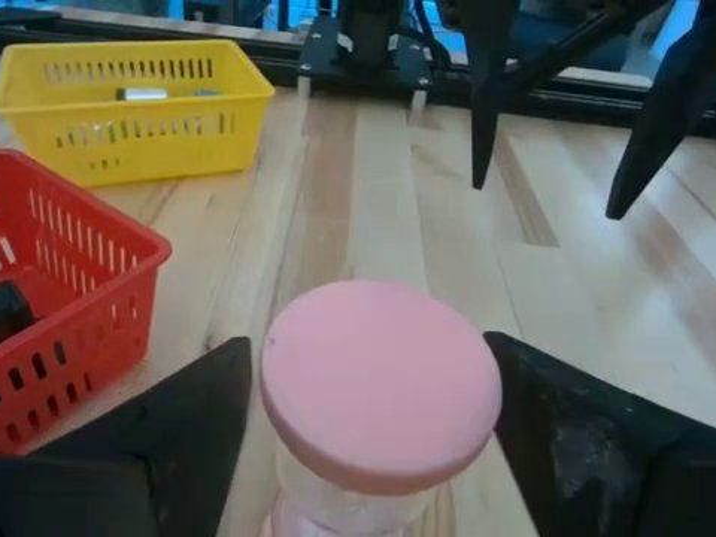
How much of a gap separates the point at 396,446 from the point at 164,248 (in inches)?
4.90

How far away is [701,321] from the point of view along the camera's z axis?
26.6 cm

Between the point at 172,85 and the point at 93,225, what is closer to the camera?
the point at 93,225

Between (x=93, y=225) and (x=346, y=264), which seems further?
(x=346, y=264)

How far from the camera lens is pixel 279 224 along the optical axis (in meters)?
0.286

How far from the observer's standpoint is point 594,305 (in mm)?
266

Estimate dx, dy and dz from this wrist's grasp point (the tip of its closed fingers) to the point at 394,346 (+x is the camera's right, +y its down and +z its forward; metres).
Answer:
(0.004, -0.006, -0.021)

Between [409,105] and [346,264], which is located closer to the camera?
[346,264]

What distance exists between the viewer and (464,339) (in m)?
0.093

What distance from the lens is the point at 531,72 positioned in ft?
1.508

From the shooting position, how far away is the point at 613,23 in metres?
0.425

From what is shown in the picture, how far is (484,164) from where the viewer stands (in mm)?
198

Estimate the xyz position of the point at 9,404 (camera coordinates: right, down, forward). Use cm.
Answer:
(-10.9, 4.3, 14.2)

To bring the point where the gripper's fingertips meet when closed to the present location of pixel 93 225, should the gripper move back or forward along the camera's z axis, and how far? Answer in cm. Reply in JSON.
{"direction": "forward", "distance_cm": 7.7}

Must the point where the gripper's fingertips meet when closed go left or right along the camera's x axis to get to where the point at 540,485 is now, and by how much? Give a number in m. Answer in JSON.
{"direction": "right", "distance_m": 0.028}

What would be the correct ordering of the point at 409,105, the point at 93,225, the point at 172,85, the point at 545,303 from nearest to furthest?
1. the point at 93,225
2. the point at 545,303
3. the point at 172,85
4. the point at 409,105

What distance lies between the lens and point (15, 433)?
154 mm

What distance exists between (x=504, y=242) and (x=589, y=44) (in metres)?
0.256

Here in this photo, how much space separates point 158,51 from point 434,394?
0.354m

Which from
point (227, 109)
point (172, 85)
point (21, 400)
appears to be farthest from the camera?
point (172, 85)

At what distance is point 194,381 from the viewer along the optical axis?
7.8 centimetres

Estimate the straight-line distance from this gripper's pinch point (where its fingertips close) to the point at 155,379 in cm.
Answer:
12.1

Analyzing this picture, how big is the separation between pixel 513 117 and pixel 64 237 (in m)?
0.401

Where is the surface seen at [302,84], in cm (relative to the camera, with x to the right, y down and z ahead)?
(-5.1, -16.7, 43.8)

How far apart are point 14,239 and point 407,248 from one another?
20.2 centimetres

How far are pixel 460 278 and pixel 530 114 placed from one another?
0.895 feet

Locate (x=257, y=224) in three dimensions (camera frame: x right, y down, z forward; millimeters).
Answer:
(-60, -26, 283)
